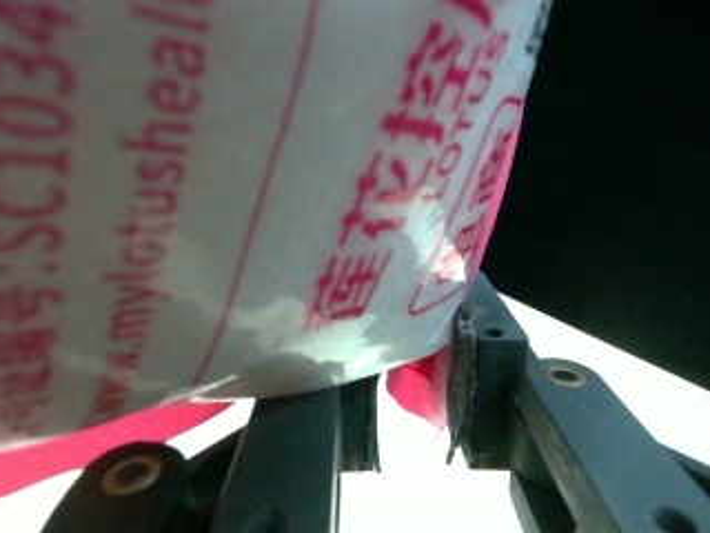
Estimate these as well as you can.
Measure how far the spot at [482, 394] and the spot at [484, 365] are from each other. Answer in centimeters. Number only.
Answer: 0.5
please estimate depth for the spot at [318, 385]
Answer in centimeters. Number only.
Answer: 7.3
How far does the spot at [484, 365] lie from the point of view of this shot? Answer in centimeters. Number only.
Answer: 8.0
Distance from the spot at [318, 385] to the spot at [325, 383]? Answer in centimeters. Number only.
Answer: 0.1
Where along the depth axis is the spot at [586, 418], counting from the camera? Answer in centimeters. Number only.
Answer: 6.6
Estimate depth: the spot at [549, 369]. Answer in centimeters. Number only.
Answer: 7.8
